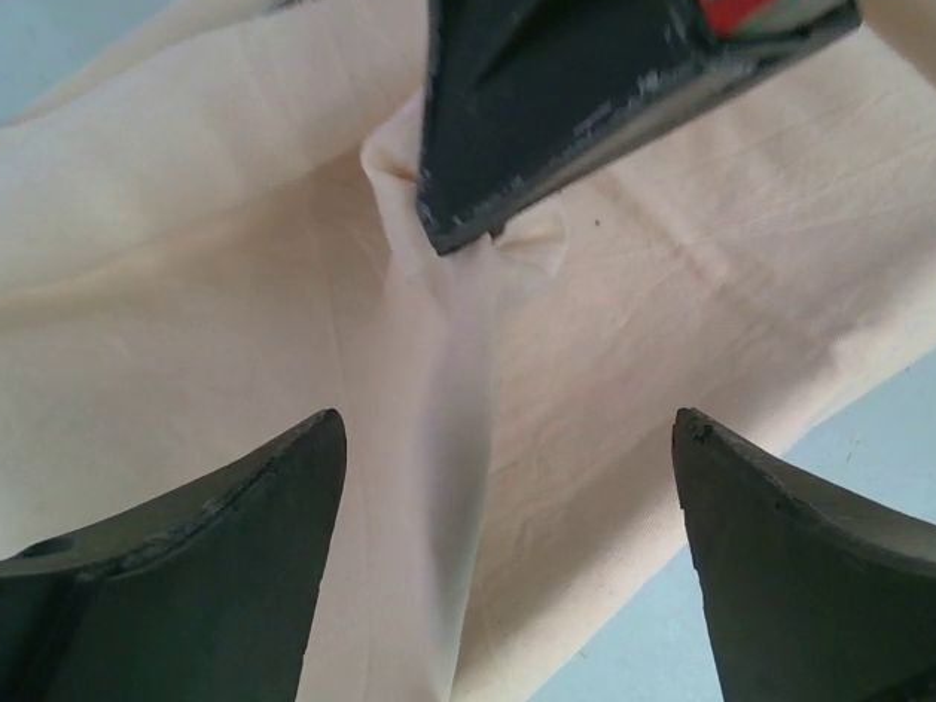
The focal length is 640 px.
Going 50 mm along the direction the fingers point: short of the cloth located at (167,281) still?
Yes

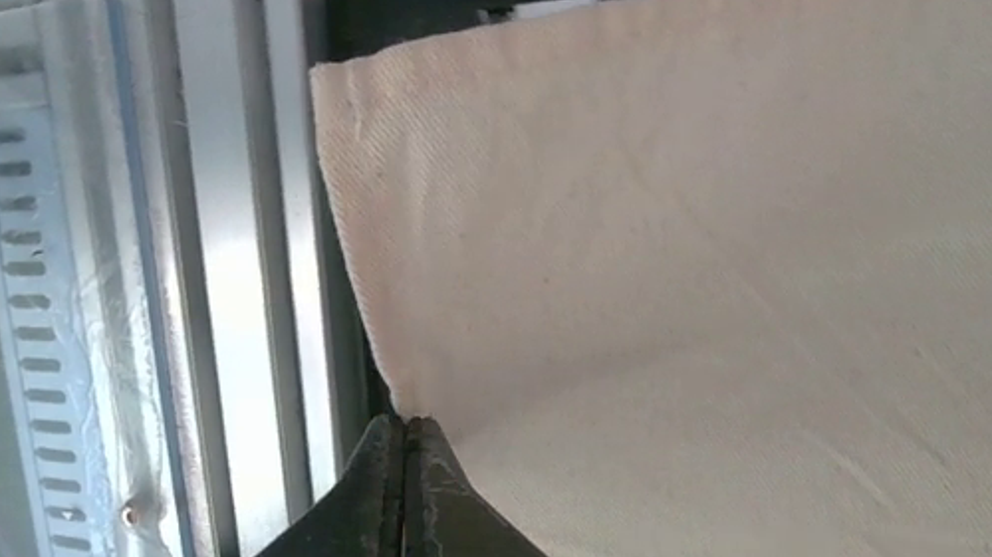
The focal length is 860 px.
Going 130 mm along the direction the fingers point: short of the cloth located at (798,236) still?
No

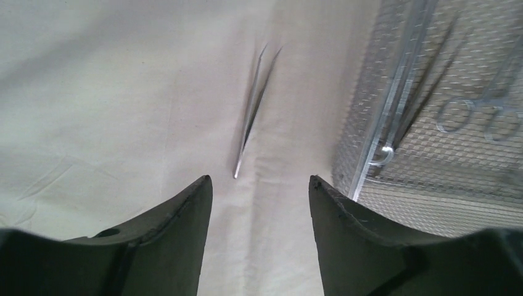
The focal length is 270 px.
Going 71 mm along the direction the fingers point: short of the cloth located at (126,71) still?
Yes

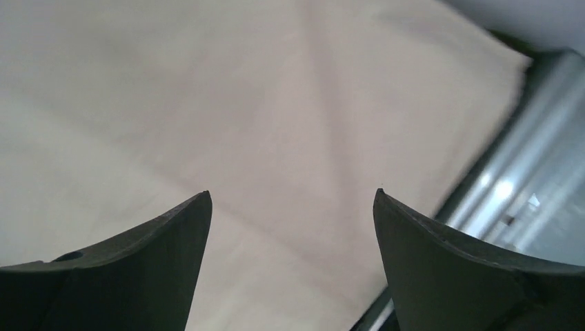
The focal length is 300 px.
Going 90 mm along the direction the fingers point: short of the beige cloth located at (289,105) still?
Yes

